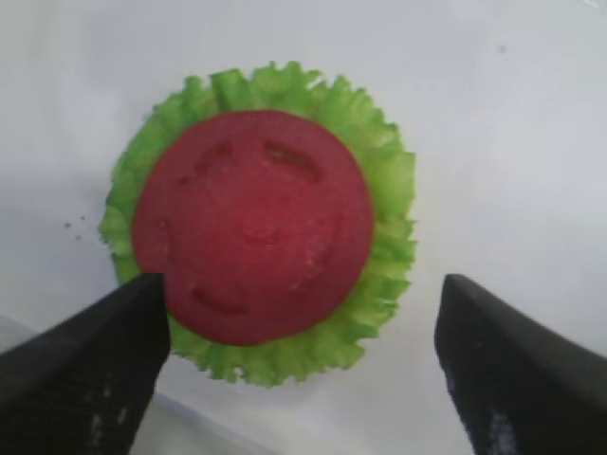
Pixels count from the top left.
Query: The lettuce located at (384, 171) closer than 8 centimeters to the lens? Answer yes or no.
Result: No.
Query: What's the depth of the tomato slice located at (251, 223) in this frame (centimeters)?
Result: Approximately 15.6 centimeters.
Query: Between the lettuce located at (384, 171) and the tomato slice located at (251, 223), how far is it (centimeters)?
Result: Around 5.0 centimeters.
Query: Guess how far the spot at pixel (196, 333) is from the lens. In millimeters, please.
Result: I'd say 165 millimeters.
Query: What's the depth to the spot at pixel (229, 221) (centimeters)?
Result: 15.7 centimeters or so.
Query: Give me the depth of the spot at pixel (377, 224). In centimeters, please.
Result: About 16.6 centimeters.
